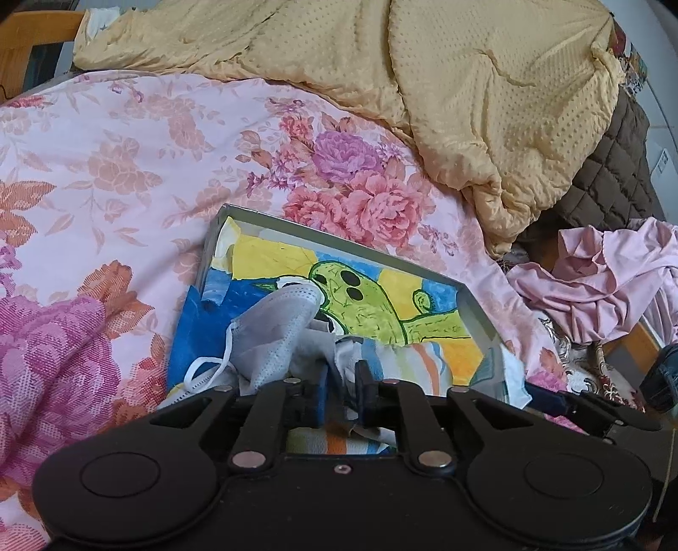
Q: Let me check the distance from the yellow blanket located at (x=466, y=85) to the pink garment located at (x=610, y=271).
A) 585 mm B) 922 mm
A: A
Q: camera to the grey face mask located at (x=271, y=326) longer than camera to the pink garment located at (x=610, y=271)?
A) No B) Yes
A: A
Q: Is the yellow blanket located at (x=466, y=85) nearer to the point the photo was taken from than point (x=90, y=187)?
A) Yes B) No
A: B
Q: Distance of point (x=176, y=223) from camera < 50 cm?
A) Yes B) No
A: A
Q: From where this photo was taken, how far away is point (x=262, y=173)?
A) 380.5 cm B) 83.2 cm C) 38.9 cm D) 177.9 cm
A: C
